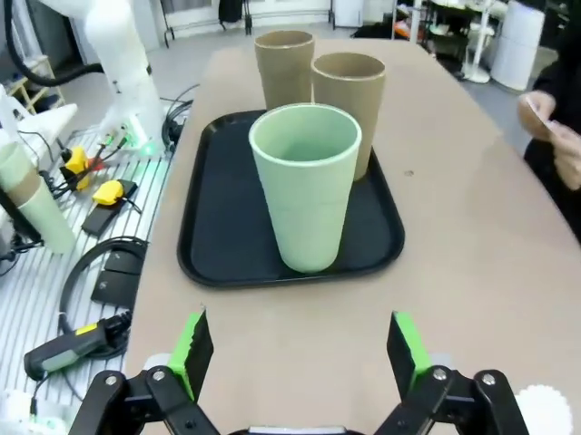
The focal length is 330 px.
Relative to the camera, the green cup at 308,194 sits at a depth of 248 millimeters.
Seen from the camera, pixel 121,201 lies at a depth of 634 millimeters.
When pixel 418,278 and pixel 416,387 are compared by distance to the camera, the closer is pixel 416,387.
